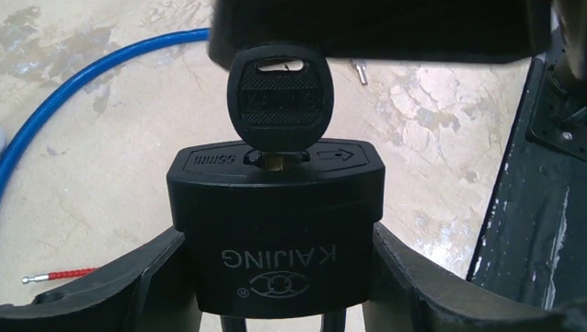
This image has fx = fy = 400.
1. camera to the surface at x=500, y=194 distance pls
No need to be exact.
37 cm
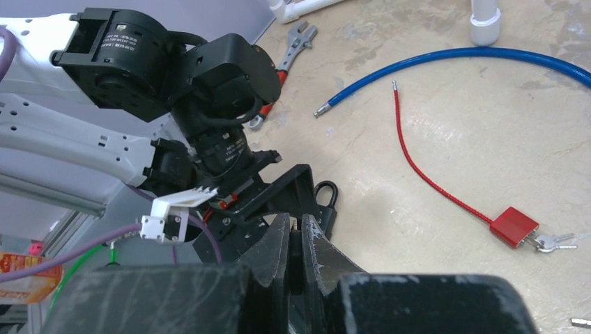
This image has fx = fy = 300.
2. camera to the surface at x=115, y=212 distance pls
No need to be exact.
70 cm
